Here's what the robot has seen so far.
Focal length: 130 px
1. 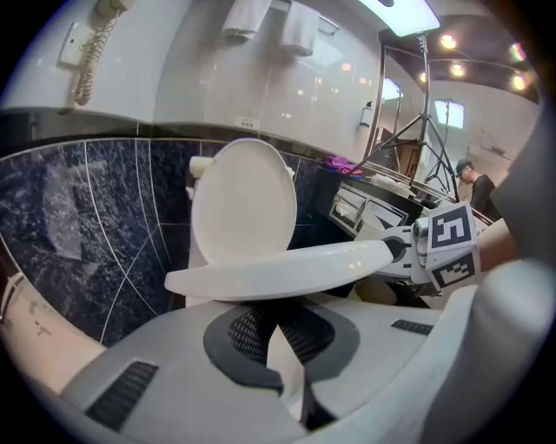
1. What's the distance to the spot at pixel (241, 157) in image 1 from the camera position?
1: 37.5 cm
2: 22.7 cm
1
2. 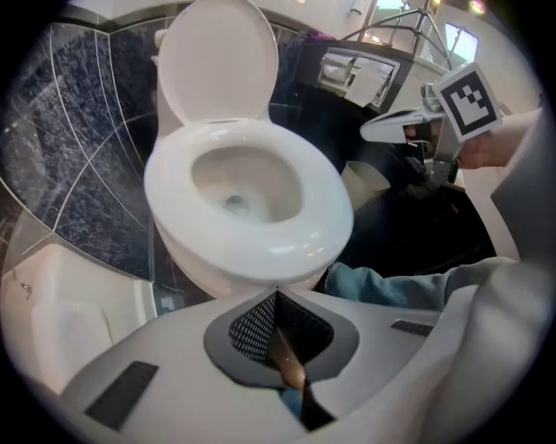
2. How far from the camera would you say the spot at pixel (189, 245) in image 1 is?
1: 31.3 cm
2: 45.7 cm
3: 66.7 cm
3
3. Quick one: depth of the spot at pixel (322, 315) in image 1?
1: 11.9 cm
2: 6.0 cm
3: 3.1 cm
2
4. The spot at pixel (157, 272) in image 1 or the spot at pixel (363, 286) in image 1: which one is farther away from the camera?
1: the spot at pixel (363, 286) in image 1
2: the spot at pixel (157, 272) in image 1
1
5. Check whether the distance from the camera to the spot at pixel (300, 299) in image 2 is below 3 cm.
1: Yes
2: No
2
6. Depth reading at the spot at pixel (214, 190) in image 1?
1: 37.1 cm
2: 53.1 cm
1
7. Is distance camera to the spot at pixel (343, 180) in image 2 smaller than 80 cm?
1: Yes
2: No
1
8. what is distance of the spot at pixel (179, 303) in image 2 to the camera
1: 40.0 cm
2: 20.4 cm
1
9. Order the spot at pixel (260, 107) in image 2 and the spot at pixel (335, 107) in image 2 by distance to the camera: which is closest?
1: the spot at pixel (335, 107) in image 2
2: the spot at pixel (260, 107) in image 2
2
